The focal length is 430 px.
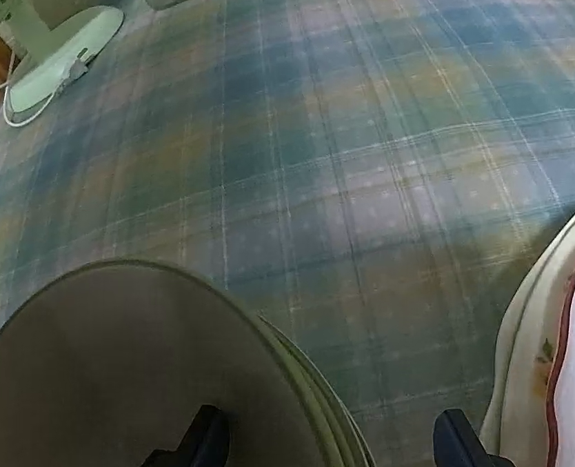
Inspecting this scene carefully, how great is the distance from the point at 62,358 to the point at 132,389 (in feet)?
0.09

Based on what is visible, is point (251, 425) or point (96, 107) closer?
point (251, 425)

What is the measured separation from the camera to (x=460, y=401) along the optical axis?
0.14 m

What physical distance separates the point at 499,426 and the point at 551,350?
0.090 feet

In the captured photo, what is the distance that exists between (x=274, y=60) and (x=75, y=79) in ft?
0.78

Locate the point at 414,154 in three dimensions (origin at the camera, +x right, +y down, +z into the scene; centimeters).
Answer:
(6.3, -4.1, 20.7)

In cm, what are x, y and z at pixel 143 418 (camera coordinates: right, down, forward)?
(-5.0, 6.0, 12.8)

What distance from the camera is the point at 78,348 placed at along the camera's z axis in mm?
123

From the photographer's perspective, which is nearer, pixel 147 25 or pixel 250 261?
pixel 250 261

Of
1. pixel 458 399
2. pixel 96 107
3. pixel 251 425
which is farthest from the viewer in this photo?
pixel 96 107

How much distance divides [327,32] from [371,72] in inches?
2.55

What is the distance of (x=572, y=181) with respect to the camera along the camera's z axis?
0.571ft

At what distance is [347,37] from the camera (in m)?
0.28

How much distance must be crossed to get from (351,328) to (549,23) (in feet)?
0.86

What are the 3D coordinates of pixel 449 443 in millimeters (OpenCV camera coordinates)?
(40, 51, 90)

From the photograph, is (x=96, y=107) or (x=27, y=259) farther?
(x=96, y=107)

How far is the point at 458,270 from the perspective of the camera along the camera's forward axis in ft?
0.56

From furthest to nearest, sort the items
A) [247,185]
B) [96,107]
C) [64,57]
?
[64,57] → [96,107] → [247,185]

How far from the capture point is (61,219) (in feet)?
0.89

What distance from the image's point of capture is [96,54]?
40.2 centimetres

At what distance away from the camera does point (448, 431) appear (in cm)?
9.1

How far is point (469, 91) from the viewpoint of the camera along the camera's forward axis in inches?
8.67

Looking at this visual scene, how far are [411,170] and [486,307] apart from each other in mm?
78
